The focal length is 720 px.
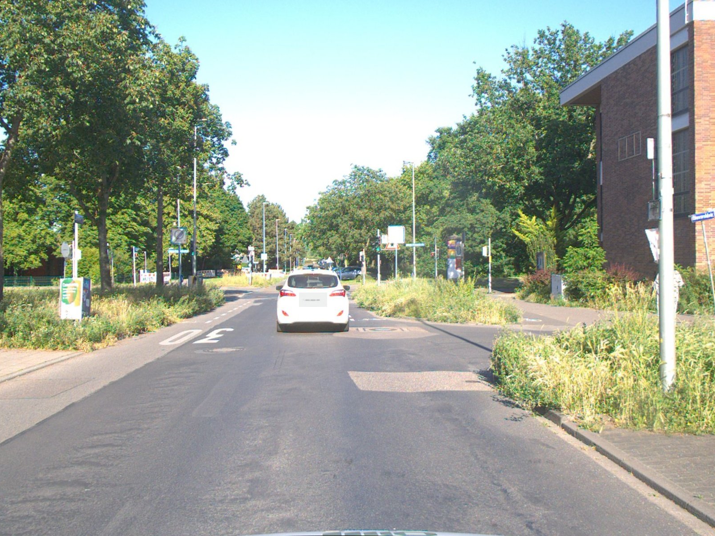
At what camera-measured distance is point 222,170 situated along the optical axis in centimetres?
3705

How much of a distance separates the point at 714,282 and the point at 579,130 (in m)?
21.5

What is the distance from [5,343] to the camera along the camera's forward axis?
13999 millimetres

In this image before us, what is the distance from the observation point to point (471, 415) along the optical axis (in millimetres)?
7427

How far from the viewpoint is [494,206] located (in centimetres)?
7780

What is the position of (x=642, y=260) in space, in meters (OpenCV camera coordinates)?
(11.62, -0.28, 29.69)

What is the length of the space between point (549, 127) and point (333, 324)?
28.0m

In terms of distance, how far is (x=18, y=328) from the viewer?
46.5ft

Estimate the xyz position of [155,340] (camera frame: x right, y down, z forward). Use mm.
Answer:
(-4635, 1585, 16456)

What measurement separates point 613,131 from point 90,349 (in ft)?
83.9

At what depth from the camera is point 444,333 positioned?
1700cm

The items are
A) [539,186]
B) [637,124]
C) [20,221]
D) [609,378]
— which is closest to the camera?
[609,378]

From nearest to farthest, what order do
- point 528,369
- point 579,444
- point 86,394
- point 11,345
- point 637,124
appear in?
point 579,444 → point 528,369 → point 86,394 → point 11,345 → point 637,124

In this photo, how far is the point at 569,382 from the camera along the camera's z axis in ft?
24.9

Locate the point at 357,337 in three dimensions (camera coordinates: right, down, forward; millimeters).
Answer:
(3, 1493, 16411)

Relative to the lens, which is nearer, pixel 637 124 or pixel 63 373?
pixel 63 373

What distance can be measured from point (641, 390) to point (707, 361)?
2.12ft

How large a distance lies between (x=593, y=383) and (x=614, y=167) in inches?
1068

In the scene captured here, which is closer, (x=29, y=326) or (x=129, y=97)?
(x=29, y=326)

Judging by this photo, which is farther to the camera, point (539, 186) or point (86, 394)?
point (539, 186)

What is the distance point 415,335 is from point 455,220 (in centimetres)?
5965

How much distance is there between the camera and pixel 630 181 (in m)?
30.6

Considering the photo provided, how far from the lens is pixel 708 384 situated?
7.15 meters
